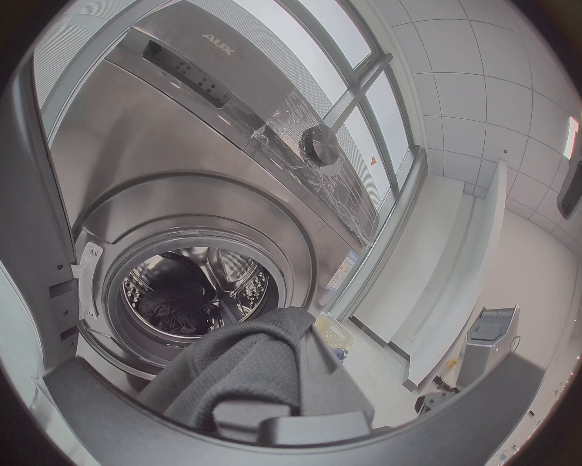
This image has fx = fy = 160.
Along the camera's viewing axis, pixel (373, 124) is 51.4 inches out.
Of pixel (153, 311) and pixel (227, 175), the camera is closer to pixel (227, 175).
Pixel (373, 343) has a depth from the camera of 69.0 inches.
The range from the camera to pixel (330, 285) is 14.3 inches.
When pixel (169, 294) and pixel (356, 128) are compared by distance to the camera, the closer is pixel (169, 294).
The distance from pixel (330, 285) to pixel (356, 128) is 58.7 inches.
